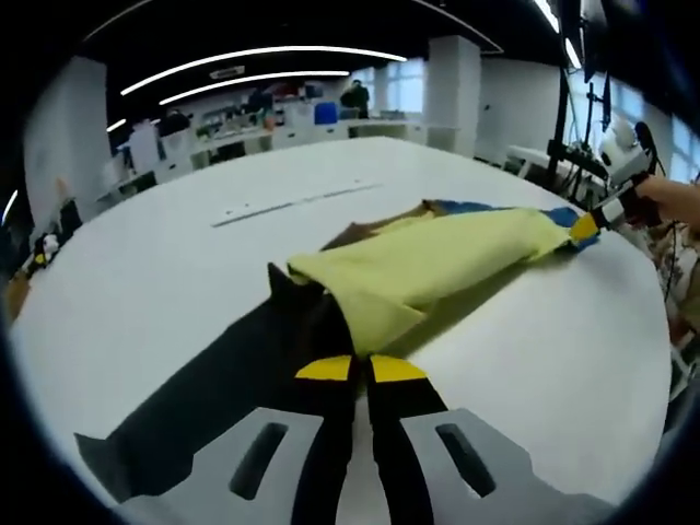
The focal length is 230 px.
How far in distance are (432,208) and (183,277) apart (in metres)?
0.31

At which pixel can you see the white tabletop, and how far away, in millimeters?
(164,284), 183 millimeters

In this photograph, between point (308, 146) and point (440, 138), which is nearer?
point (308, 146)

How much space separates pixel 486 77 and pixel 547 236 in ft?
15.80

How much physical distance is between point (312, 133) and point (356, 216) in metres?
2.14

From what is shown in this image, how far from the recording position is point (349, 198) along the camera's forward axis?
13.55 inches

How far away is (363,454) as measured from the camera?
0.09 m

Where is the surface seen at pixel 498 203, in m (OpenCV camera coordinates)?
(0.243, -0.095, 0.348)

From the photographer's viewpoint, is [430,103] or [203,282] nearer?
[203,282]

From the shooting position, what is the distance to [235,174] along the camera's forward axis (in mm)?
517

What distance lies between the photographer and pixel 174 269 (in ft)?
0.67

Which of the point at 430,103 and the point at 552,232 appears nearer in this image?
the point at 552,232

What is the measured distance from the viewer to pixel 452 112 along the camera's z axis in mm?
3070

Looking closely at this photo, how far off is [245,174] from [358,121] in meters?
2.24

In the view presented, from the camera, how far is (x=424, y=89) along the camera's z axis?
3.30 m

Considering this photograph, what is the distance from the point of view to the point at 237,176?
497mm

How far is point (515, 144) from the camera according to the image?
3058mm

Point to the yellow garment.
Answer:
(432,268)

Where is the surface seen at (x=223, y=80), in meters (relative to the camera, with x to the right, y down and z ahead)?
(-3.003, -3.914, 3.285)
